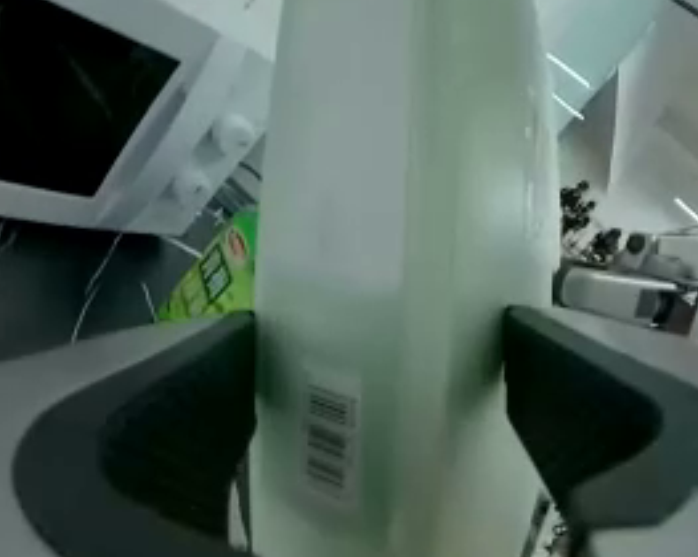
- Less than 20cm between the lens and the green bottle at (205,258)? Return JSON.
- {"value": false}
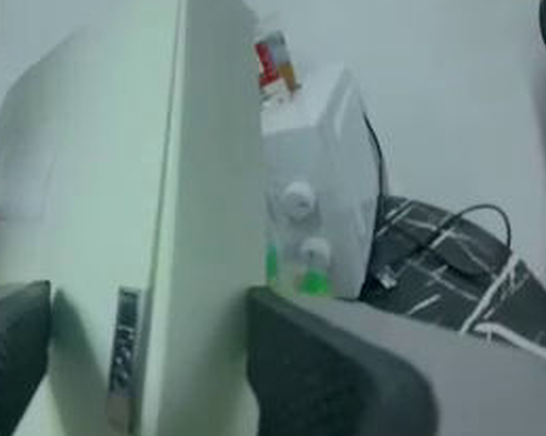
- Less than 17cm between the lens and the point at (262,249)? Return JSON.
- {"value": true}
